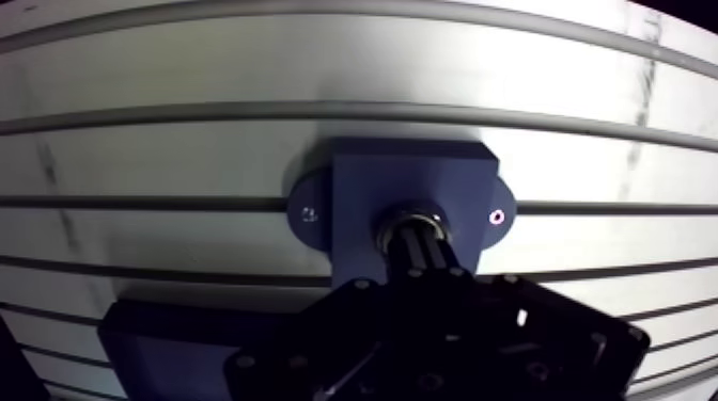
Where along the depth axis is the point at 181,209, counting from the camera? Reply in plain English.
Relative to the camera, the point at 181,209 sits at a depth of 0.212 m.
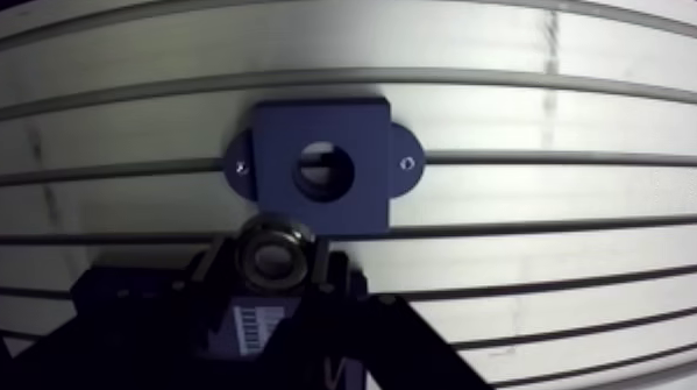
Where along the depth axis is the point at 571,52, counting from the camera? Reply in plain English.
Relative to the camera, the point at 571,52 sits at a depth of 0.245 m.
